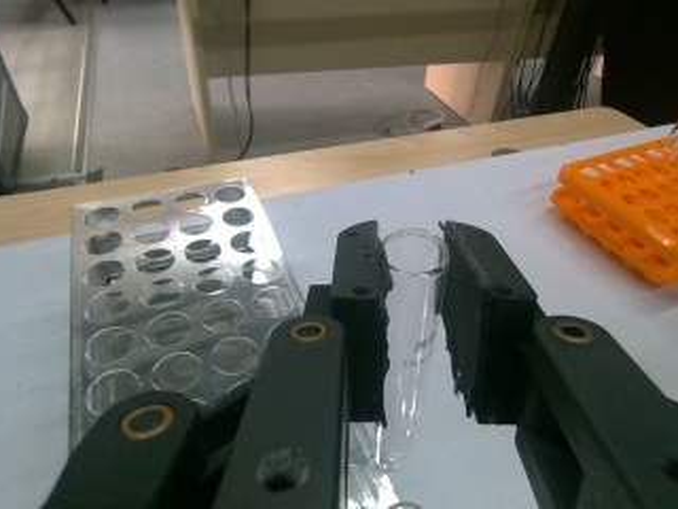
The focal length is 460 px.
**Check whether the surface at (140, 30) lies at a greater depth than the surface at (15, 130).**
yes

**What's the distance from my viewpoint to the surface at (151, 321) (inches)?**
8

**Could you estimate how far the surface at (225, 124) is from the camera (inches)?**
68

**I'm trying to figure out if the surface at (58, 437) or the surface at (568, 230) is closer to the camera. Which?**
surface at (58, 437)

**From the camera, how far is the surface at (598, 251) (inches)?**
15

